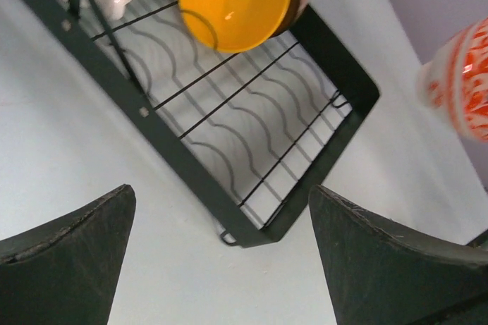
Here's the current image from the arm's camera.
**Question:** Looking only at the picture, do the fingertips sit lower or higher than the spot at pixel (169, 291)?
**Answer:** higher

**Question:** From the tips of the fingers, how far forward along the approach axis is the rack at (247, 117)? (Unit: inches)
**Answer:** 6.8

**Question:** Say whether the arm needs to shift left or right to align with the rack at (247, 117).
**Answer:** right

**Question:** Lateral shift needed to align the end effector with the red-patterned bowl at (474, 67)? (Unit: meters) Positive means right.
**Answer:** 0.235

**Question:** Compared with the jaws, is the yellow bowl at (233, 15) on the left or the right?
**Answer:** right

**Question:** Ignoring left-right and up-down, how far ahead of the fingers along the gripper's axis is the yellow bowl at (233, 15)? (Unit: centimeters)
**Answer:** 26.5

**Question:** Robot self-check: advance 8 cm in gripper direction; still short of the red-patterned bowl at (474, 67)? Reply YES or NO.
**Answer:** YES

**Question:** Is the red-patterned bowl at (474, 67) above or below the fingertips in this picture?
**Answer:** above

